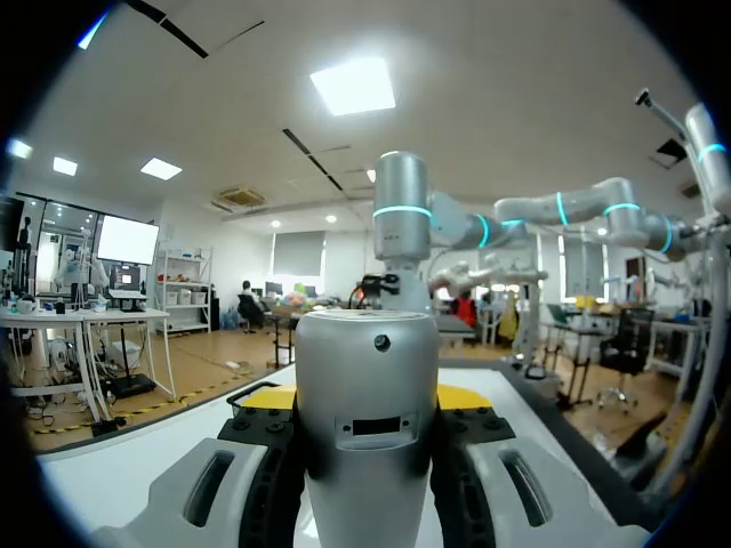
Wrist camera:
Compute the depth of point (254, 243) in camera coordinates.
5.48 m
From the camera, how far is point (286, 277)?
5.24 m
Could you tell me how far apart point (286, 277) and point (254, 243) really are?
1.33 m
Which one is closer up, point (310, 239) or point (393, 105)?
point (393, 105)
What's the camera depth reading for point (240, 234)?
5.11 m
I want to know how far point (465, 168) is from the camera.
2.79 m
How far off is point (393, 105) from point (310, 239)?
3.89 m
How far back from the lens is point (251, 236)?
5.40 m
